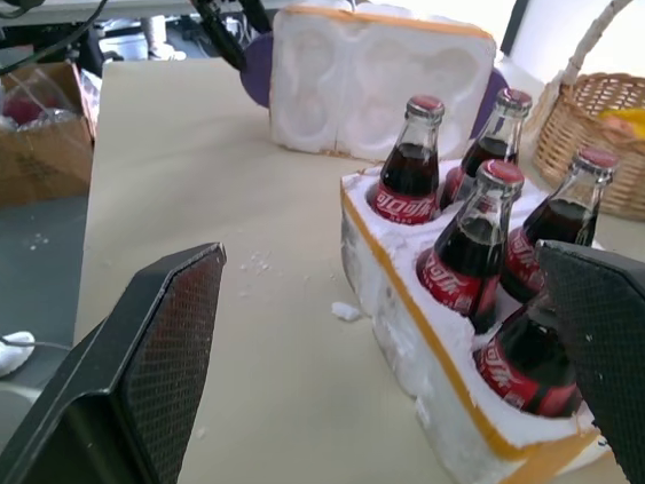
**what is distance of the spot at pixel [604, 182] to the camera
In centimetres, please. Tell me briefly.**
Relative to the camera, the spot at pixel [604, 182] sits at a depth of 27.8 cm.

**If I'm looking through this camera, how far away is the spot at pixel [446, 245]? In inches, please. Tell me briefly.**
The depth of the spot at pixel [446, 245] is 11.3 in.

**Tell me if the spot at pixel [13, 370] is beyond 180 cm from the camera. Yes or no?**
No.

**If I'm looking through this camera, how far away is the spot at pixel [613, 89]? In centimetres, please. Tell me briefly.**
Measured from the camera, the spot at pixel [613, 89] is 64.2 cm away.

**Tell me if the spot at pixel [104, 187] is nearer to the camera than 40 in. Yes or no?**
Yes.

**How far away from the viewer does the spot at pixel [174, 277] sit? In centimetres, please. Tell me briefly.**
Along the camera's viewing axis, the spot at pixel [174, 277] is 7.6 cm out.

